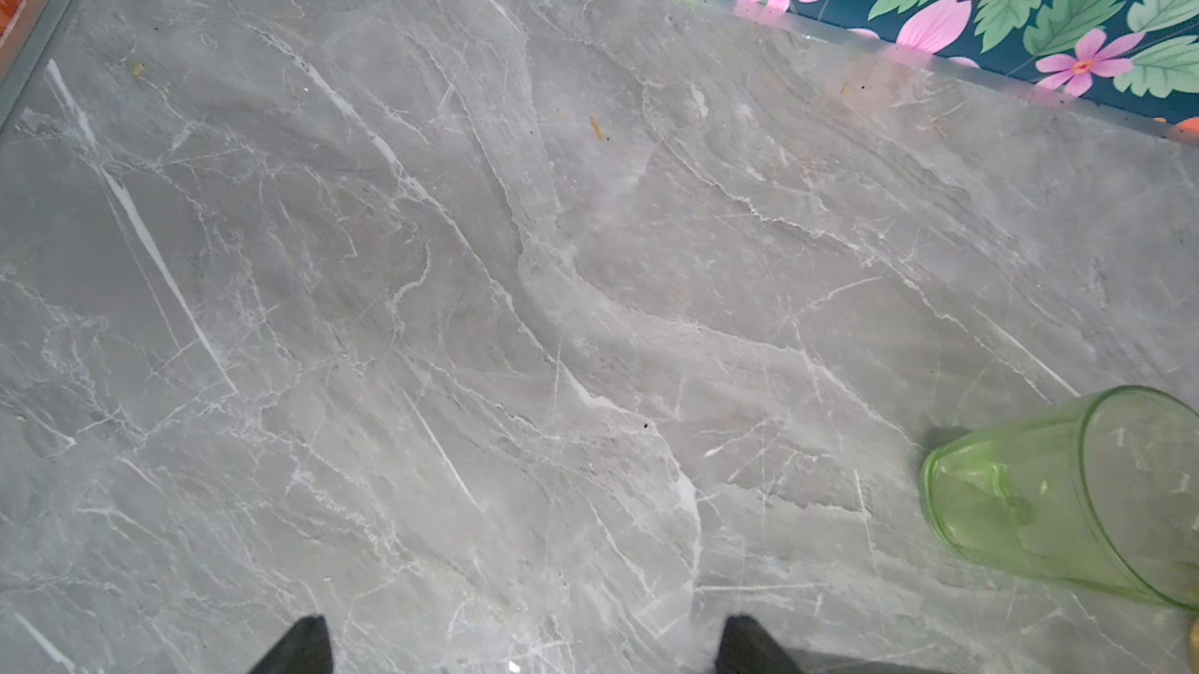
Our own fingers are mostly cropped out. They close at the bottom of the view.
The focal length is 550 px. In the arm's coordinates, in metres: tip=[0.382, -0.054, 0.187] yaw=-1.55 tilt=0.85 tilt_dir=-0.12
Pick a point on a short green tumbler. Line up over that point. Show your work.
Short green tumbler: pixel (1102, 495)
Spot straight below the gripper: (465, 598)
Gap right in the image ≈ 0.246 m
Gap up in the image ≈ 0.036 m
Image right, in the arm's axes = (cos(yaw), sin(yaw)) = (cos(-1.55), sin(-1.55)) = (0.021, -1.000)
Image up, in the arm's axes = (-sin(yaw), cos(yaw)) = (1.000, 0.021)
Move = gap right · image right + gap up · image up = 0.246 · (0.021, -1.000) + 0.036 · (1.000, 0.021) = (0.041, -0.245) m
Goal = tip + move = (0.382, -0.054) + (0.041, -0.245) = (0.423, -0.299) m
Distance to move = √(0.041² + (-0.245)²) = 0.248 m
Already lined up (within 0.02 m)? 0.248 ≥ 0.02, so no
